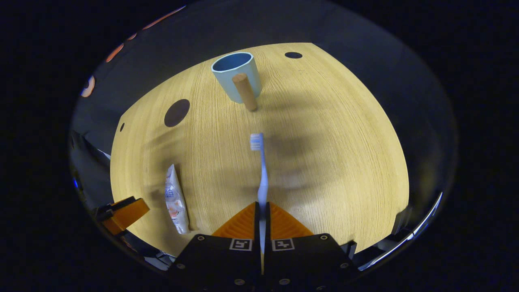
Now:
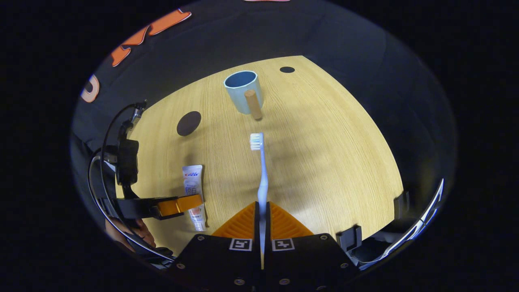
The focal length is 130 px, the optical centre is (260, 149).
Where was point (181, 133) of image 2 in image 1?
[168, 124]
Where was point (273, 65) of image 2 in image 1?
[277, 50]
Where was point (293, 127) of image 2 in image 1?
[295, 120]
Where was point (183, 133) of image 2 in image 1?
[170, 124]
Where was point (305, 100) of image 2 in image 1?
[312, 89]
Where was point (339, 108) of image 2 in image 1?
[351, 102]
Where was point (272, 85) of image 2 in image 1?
[274, 70]
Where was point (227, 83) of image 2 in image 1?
[215, 67]
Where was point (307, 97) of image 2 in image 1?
[314, 85]
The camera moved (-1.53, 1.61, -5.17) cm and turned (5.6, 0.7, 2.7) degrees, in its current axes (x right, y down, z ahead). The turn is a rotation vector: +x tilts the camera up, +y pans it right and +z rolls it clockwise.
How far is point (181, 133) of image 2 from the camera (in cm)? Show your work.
Match in image 1: (168, 124)
Lens distortion: too large to triangulate
Depth ≈ 32.9 cm
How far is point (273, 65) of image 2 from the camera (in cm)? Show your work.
Match in image 1: (277, 50)
Lens distortion: too large to triangulate
Depth ≈ 39.7 cm
